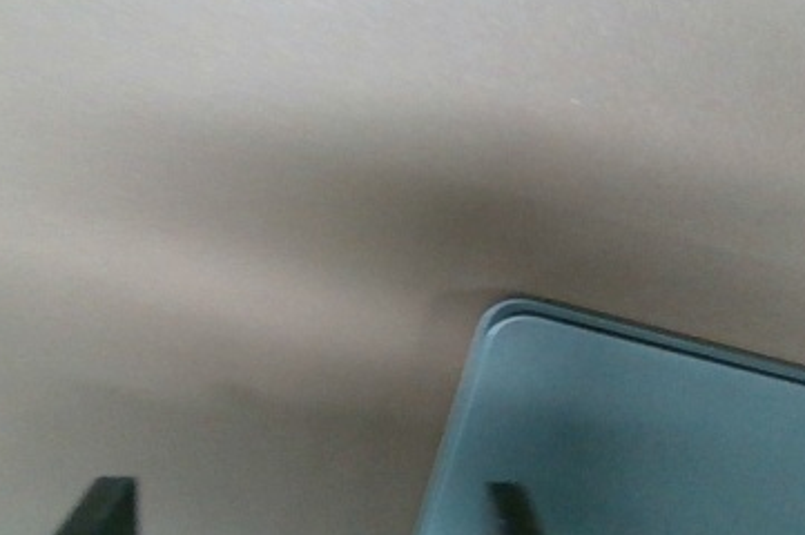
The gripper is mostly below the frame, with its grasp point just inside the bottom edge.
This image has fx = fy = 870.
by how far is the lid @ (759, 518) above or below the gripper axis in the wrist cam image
Viewed through the wrist-mounted camera, the lid @ (759, 518) is displaced vertically from the gripper's boresight by 3 centimetres down.

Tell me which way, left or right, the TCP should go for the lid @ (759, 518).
The lid @ (759, 518) is positioned to the gripper's right.

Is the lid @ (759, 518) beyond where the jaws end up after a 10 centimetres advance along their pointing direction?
no

